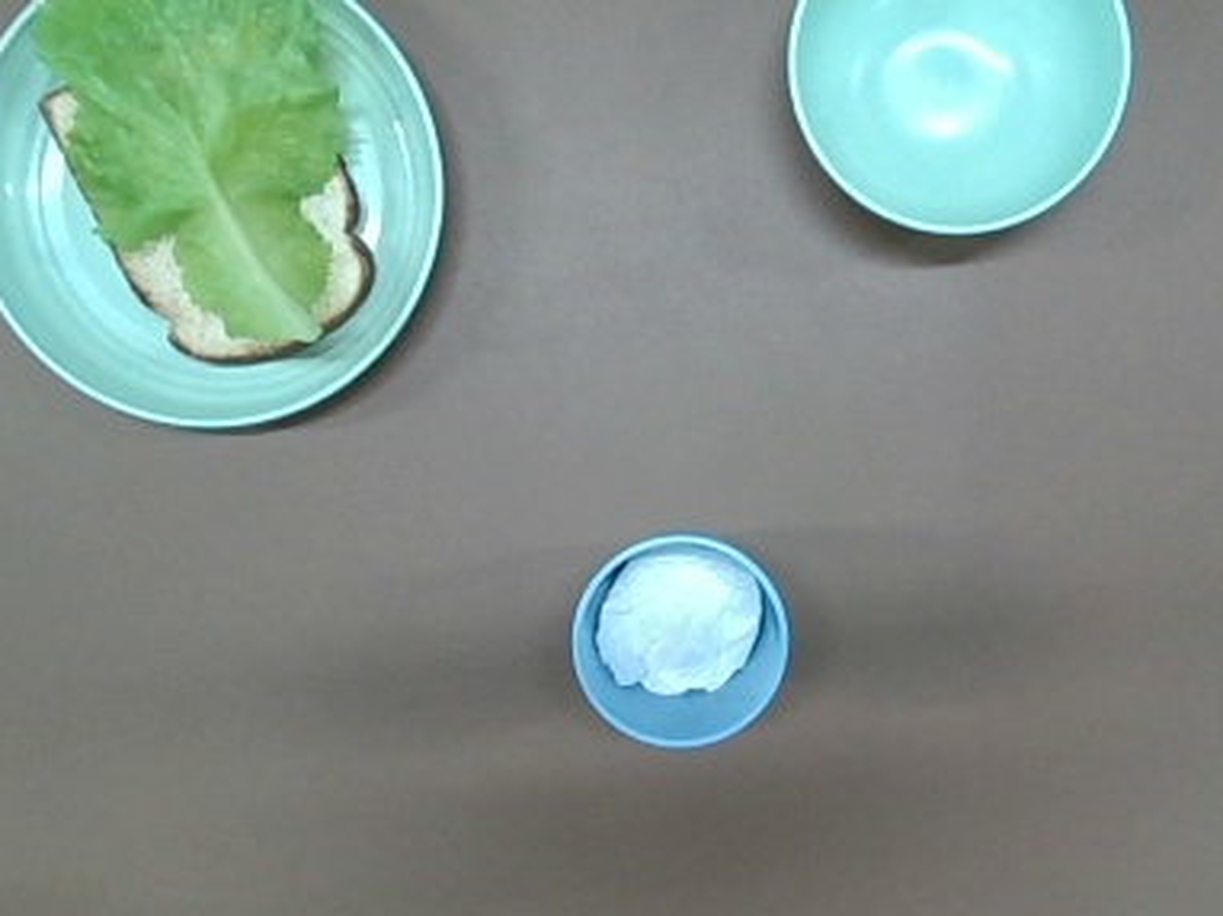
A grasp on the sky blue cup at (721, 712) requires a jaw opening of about 3.4 inches.
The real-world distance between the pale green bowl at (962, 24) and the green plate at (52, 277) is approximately 15.7 inches.
